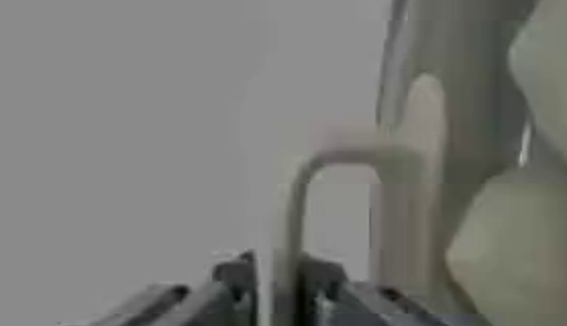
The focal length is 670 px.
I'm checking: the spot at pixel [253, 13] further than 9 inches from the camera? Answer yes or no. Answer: yes
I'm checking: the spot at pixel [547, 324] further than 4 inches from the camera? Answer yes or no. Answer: yes
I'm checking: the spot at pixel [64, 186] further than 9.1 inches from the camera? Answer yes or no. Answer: yes
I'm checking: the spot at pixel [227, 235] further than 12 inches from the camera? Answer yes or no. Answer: yes
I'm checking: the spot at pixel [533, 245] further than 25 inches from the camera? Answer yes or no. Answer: no
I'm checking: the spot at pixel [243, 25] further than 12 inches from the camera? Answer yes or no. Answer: yes
